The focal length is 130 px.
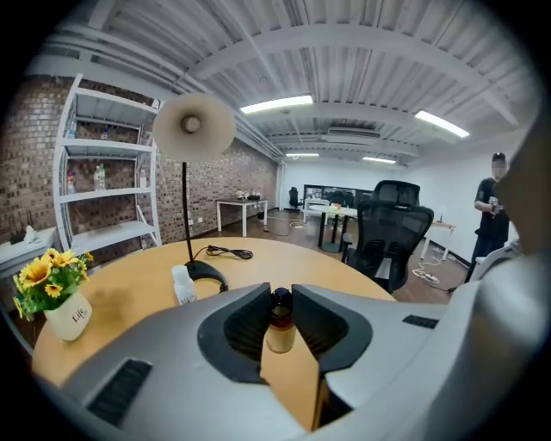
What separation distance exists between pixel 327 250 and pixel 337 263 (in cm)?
198.5

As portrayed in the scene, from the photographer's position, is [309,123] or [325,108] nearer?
[325,108]

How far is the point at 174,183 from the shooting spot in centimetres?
178.5

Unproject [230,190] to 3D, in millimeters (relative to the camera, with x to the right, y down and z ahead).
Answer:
(-1241, -673, 3212)

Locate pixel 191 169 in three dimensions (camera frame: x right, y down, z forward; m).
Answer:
(-1.600, -0.878, 2.062)

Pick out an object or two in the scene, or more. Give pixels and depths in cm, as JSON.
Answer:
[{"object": "dark cap", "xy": [281, 297], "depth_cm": 9.9}]

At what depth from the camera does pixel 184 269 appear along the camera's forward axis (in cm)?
19.0

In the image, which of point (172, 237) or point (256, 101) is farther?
point (256, 101)

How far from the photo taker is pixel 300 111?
2.338 m

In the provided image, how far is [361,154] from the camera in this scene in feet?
14.535

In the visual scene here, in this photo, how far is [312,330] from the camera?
76 mm

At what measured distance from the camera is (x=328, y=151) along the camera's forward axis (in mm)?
4818

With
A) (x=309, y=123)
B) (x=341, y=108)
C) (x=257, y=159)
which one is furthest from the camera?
(x=257, y=159)

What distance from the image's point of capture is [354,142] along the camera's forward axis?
10.697ft

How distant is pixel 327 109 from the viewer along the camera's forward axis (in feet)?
7.106

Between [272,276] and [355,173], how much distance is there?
586.9 cm

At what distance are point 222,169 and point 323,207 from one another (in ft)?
7.874

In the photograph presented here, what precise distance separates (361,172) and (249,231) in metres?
5.009
